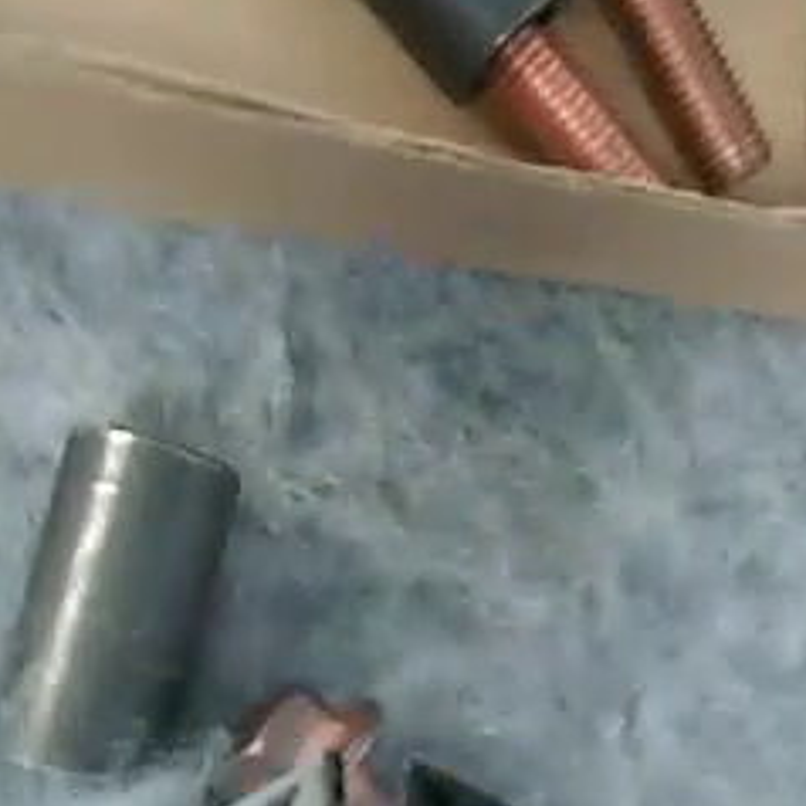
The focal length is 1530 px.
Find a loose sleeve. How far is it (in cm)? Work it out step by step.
Pixel: (113, 597)
Edge pixels: (70, 771), (161, 441)
Span in the image = √((161 − 70)² + (771 − 441)²) = 342 px
Actual span ≈ 3.2 cm
Depth = focal length × actual span / span in the image = 1530 × 3.2 / 342 = 14.3 cm
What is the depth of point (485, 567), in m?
0.16
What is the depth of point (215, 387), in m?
0.15
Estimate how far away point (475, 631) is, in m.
0.16
